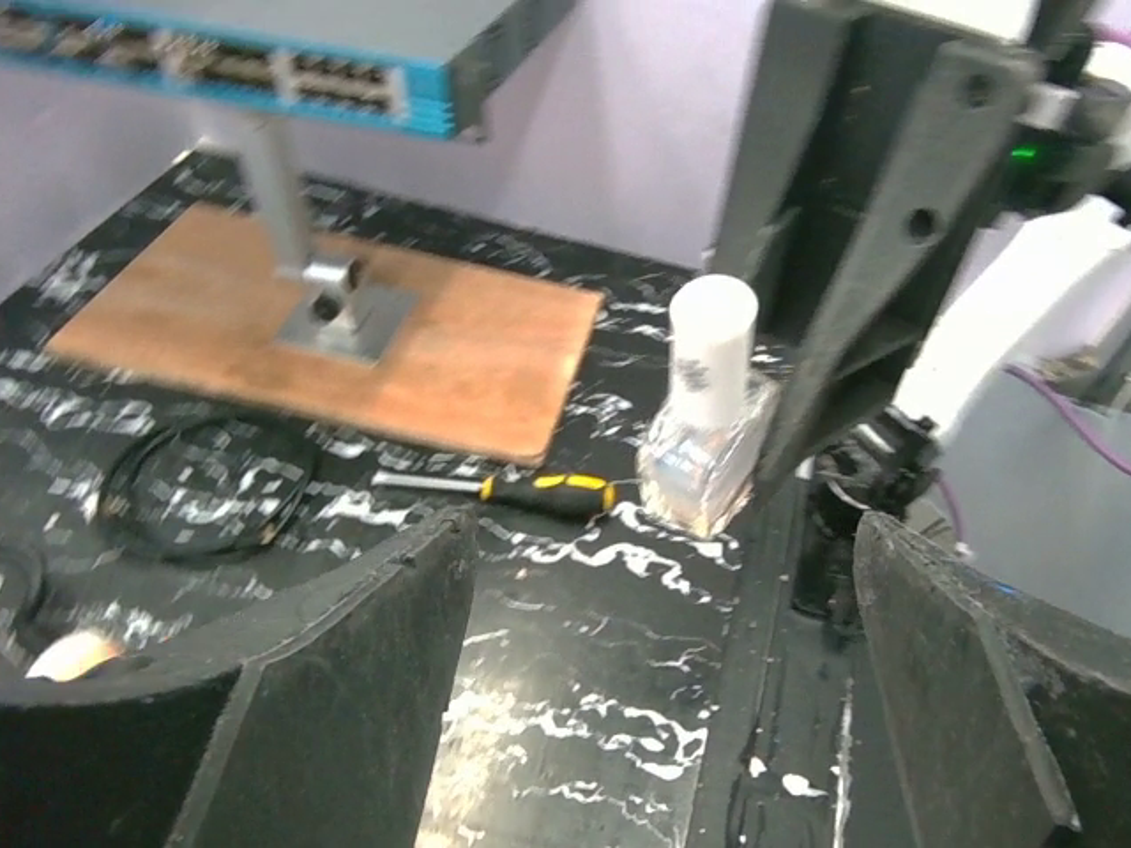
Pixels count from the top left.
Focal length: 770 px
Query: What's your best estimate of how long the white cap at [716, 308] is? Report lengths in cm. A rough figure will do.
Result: 3 cm
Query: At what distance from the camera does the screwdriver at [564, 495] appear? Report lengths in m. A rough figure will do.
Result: 0.61 m
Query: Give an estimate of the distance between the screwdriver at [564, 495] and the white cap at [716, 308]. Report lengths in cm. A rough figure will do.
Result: 48 cm
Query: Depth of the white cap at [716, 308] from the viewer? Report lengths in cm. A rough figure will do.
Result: 14 cm
